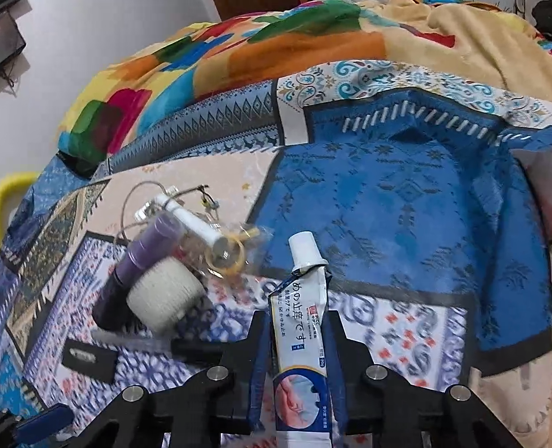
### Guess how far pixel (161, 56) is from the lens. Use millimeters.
561 mm

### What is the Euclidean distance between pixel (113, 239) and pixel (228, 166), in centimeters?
12.1 cm

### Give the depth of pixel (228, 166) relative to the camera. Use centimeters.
21.7 cm

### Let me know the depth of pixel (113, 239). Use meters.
0.217 m

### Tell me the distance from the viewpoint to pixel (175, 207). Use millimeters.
155 mm

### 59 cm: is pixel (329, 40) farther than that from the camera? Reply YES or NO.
NO

